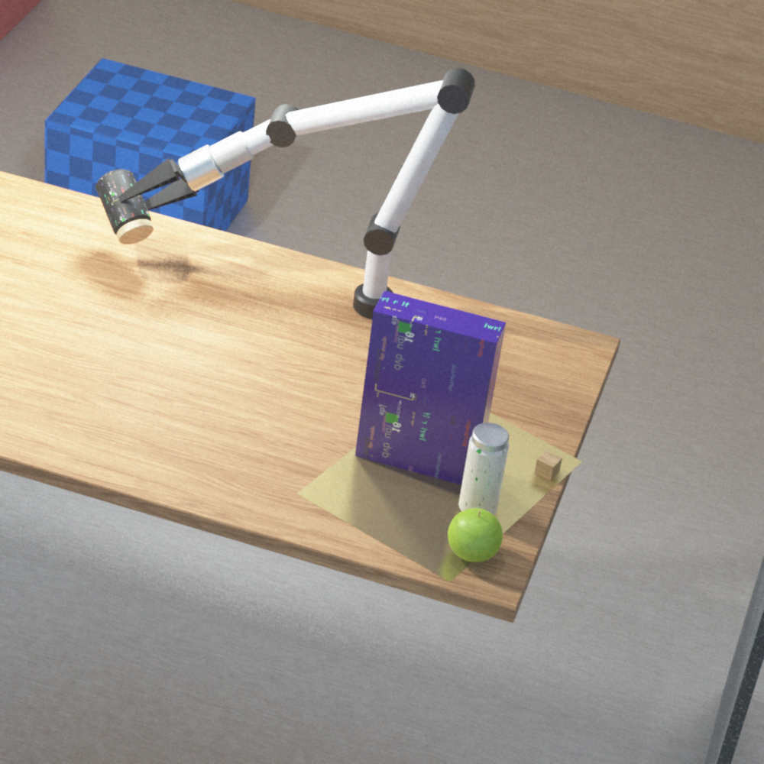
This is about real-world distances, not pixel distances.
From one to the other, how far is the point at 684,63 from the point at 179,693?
2.560 metres

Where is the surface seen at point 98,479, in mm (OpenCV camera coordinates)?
(-432, 148, 3133)

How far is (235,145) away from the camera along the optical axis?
347.7 centimetres

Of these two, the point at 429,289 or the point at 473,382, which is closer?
the point at 473,382

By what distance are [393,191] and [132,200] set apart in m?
0.456

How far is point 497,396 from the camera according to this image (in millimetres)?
3397

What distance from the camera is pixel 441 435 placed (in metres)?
3.164

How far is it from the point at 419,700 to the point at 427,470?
79.5 centimetres

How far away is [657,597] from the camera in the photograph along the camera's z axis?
4152mm

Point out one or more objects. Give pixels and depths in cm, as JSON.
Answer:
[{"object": "cube", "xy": [548, 465], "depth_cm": 322.7}, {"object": "box", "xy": [426, 385], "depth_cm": 311.7}]

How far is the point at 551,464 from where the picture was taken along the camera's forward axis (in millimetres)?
3228

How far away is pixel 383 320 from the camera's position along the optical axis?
3.070 meters

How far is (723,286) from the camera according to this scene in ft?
16.578

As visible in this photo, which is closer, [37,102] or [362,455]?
[362,455]

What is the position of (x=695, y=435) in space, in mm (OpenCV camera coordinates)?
(698, 120, 4579)

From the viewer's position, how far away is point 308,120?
343.2 centimetres

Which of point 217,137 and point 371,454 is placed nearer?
point 371,454

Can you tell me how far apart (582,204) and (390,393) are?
2.243 m
